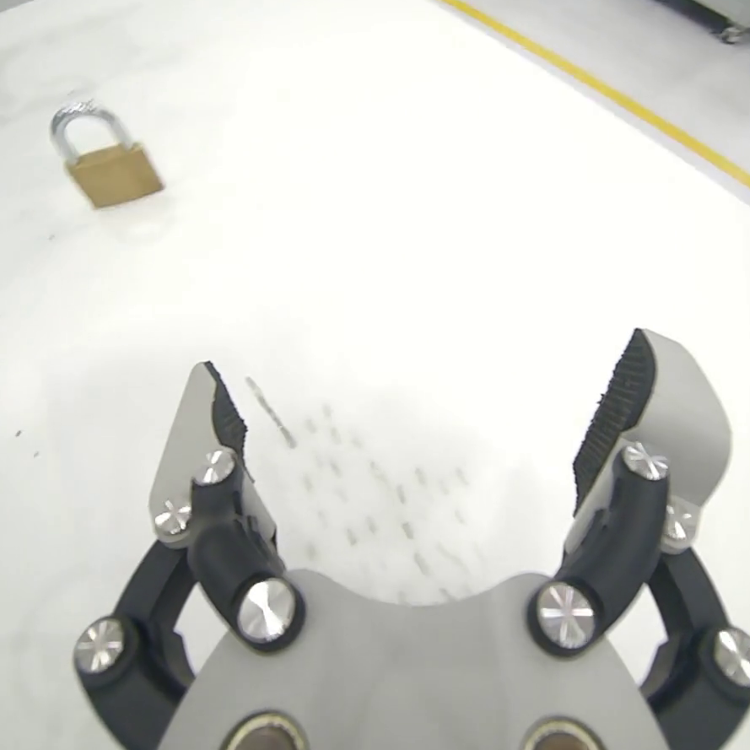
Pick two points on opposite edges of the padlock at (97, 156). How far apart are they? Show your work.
Physical size ≈ 4.4 cm
Endpoints: (67, 174), (132, 137)
Size in pixels = sqrt((132 - 67)^2 + (174 - 137)^2) = 75 px
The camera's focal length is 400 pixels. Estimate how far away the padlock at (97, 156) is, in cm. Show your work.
Depth = focal length * physical size / size in pixels = 400 * 4.4 / 75 = 23.5 cm
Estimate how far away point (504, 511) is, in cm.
17.6
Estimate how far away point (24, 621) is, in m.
0.14
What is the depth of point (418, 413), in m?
0.20
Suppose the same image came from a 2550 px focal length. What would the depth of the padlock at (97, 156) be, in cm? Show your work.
Depth = focal length * physical size / size in pixels = 2550 * 4.4 / 75 = 149.6 cm
